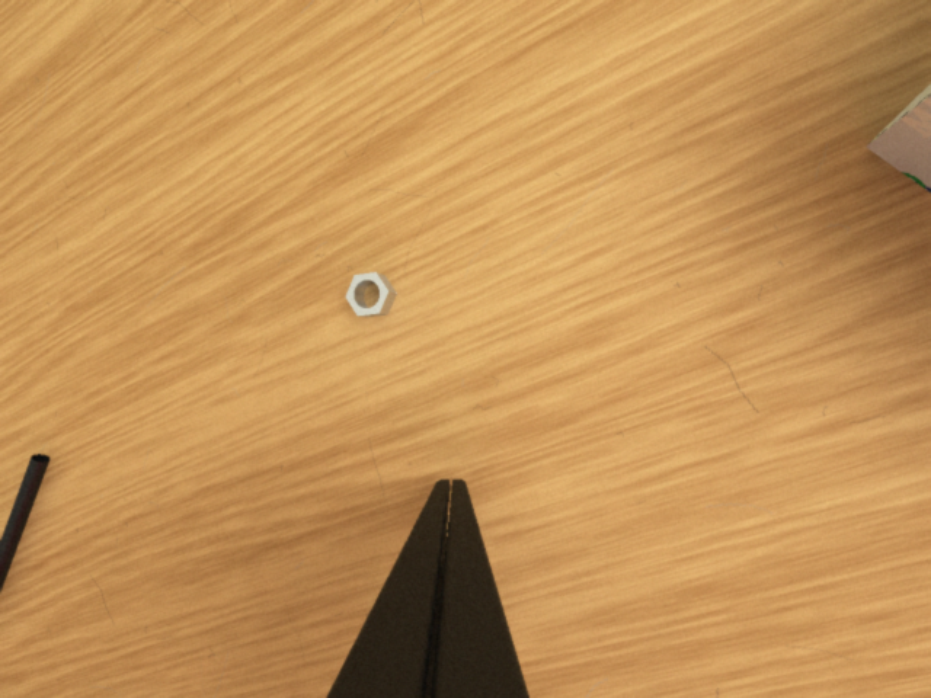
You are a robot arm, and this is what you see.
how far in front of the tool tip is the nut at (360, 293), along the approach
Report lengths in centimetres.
2.4 centimetres forward.
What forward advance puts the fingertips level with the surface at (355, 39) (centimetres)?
About 4.9 centimetres, forward only.
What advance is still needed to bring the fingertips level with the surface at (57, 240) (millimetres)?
Approximately 67 millimetres.
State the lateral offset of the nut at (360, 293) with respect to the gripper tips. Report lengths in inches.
Best guess: 1.2 inches left.
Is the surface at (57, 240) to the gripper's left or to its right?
Left!
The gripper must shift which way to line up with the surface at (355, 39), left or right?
Left, that's it.
